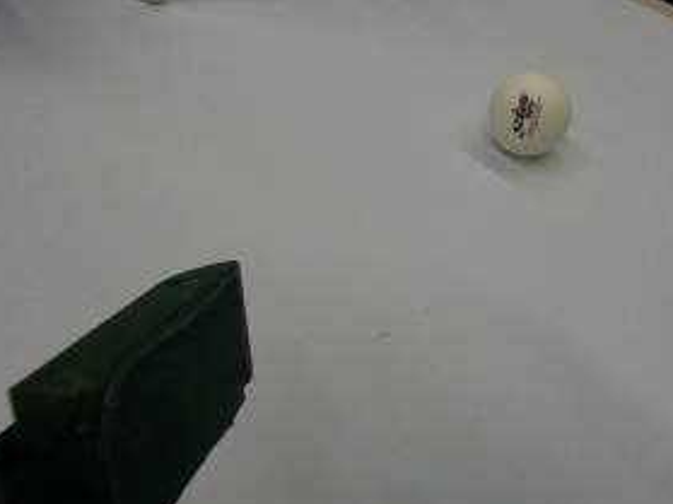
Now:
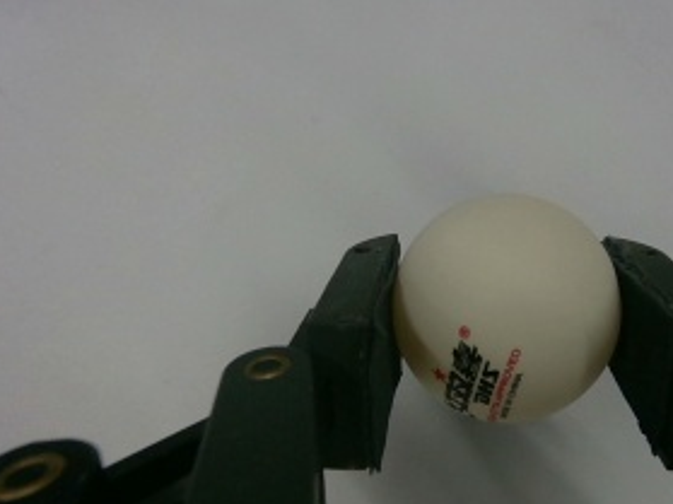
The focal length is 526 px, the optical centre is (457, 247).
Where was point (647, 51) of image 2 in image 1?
[596, 62]
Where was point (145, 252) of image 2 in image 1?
[355, 102]
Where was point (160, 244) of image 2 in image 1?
[361, 100]
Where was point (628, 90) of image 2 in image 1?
[587, 73]
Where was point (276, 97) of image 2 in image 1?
[408, 60]
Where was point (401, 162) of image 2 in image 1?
[476, 86]
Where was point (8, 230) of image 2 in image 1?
[287, 89]
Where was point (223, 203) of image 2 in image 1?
[390, 91]
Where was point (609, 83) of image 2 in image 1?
[577, 70]
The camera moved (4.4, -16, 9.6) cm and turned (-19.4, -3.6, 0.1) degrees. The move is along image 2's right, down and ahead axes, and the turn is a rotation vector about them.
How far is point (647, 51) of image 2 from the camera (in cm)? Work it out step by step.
Same point in image 1: (596, 62)
Lens distortion: small
With the camera's turn undone = (596, 62) rotated by (19.4, 3.6, -0.1) degrees = (666, -183)
Disparity in y = -183 - 51 = -234 px
Pixels from centre = -183 - 247 = -430 px
Depth = (focal length · move down - pixels from centre · move ahead) / disparity = (526 · (-16) - (-430) · 9.6) / (-234) = (-8416 - (-4128)) / (-234) = -4288 / (-234) = 18.3 cm
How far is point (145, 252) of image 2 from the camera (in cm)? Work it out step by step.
Same point in image 1: (355, 102)
Lens distortion: small
With the camera's turn undone = (355, 102) rotated by (19.4, 3.6, -0.1) degrees = (374, -115)
Disparity in y = -115 - 252 = -367 px
Pixels from centre = -115 - 247 = -362 px
Depth = (focal length · move down - pixels from centre · move ahead) / disparity = (526 · (-16) - (-362) · 9.6) / (-367) = (-8416 - (-3475.2)) / (-367) = -4940.8 / (-367) = 13.5 cm
